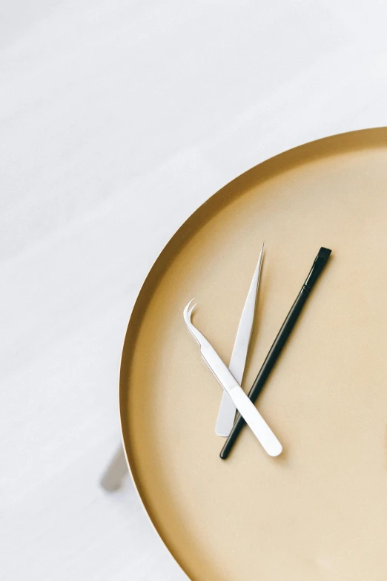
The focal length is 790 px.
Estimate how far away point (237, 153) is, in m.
0.66
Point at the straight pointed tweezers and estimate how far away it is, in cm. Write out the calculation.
Pixel: (239, 352)
Edges: (221, 434), (262, 244)
Size in the image = sqrt((262 - 221)^2 + (434 - 244)^2) = 194 px
Actual size: about 13.3 cm
Depth = focal length * actual size / size in the image = 790 * 13.3 / 194 = 54.2 cm
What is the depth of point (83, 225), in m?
0.67
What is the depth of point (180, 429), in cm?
53.8
